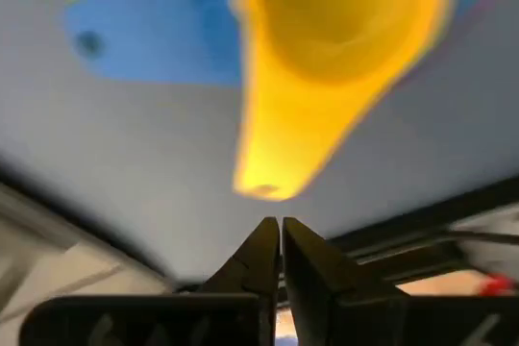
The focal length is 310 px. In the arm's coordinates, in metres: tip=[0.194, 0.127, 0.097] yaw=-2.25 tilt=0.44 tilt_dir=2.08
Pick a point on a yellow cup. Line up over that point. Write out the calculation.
Yellow cup: pixel (331, 48)
Going straight down, the gripper lands at: (291, 148)
Offset right in the image ≈ 0.010 m
Offset up in the image ≈ 0.049 m
Image right, in the arm's axes = (cos(yaw), sin(yaw)) = (cos(-2.25), sin(-2.25)) = (-0.628, -0.778)
Image up, in the arm's axes = (-sin(yaw), cos(yaw)) = (0.778, -0.628)
Move = offset right × image right + offset up × image up = 0.010 × (-0.628, -0.778) + 0.049 × (0.778, -0.628) = (0.032, -0.039) m
Target = tip + move = (0.194, 0.127) + (0.032, -0.039) = (0.226, 0.088) m
Length of the move = √(0.032² + (-0.039)²) = 0.050 m
Lined up before the move (within 0.02 m)? 0.050 ≥ 0.02, so no
